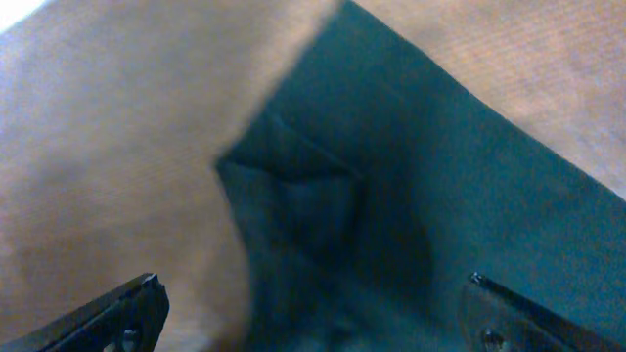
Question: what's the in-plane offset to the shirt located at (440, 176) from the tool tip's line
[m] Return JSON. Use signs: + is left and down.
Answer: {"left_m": -0.048, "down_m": -0.022}

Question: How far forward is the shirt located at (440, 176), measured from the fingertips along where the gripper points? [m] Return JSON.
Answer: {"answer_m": 0.035}

